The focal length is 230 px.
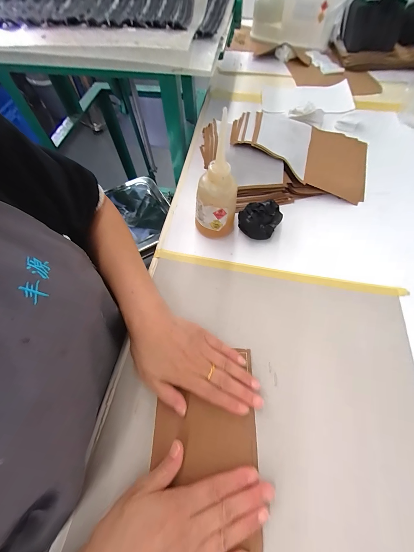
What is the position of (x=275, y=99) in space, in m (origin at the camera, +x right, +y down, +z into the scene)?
(0.201, -0.520, 0.686)

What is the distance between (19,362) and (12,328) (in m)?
0.023

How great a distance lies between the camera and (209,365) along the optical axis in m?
0.281

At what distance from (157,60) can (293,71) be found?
513 mm

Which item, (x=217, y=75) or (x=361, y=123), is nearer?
(x=361, y=123)

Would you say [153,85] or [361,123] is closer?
[361,123]

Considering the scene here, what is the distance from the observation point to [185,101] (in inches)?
27.24

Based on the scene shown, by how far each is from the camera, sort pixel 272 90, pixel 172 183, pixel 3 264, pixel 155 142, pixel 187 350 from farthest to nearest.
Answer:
1. pixel 172 183
2. pixel 155 142
3. pixel 272 90
4. pixel 187 350
5. pixel 3 264

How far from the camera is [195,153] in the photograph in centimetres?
51.2

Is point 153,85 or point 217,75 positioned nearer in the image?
point 217,75

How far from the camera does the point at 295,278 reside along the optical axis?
36.0 cm

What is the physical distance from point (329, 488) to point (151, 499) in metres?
0.207

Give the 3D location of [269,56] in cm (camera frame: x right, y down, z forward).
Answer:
(18.3, -64.7, 68.8)

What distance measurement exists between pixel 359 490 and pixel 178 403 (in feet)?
0.755

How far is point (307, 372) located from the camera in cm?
32.0

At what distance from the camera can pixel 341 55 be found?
663mm

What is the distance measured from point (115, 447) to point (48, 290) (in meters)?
0.196

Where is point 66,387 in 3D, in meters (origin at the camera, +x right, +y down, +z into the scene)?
(-0.110, 0.087, 0.183)

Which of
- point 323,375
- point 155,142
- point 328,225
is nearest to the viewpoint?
point 323,375

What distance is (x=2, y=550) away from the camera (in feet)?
0.791

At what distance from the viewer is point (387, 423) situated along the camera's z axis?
28.5 centimetres

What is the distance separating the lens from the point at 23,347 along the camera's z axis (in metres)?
0.155

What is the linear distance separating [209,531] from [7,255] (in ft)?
0.952
